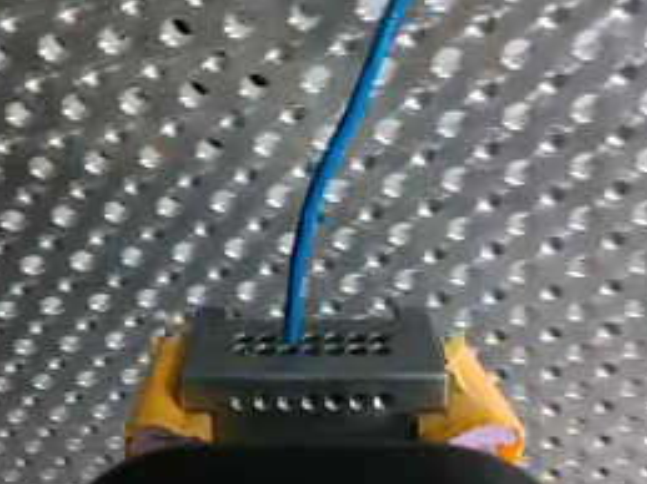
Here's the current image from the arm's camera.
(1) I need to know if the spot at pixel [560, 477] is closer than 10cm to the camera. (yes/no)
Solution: No
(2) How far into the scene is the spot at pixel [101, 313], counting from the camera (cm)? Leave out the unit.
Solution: 29.5
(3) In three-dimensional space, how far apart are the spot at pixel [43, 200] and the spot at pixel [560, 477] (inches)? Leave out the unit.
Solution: 9.6
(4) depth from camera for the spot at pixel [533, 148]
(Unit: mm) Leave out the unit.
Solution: 244
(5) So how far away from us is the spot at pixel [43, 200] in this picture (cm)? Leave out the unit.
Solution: 26.7
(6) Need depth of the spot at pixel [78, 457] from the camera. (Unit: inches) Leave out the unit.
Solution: 13.7
